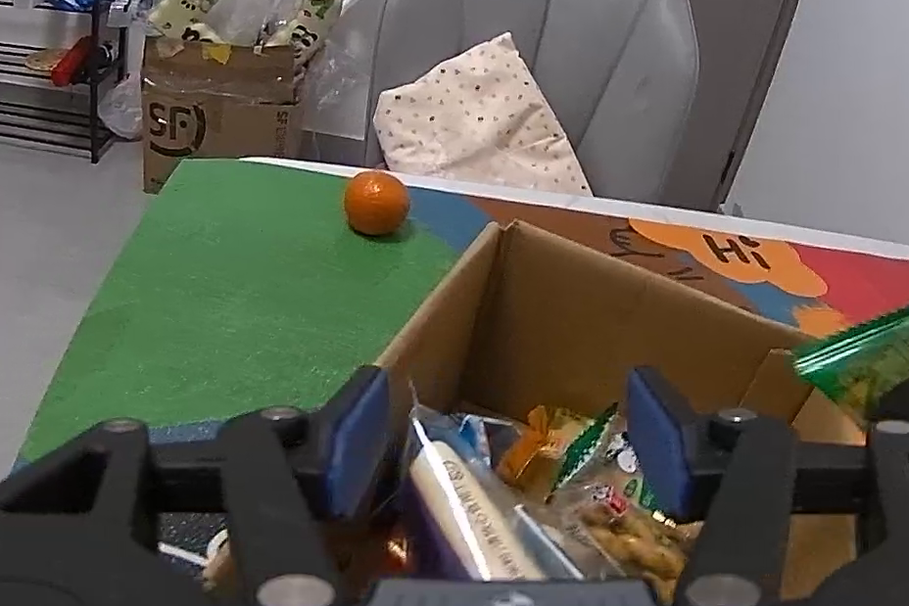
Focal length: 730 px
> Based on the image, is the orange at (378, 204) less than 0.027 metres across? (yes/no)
no
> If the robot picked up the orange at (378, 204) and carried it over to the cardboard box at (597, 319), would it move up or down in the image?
down
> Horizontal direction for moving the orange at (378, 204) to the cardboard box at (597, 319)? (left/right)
right
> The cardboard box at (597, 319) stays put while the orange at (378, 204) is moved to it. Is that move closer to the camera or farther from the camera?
closer
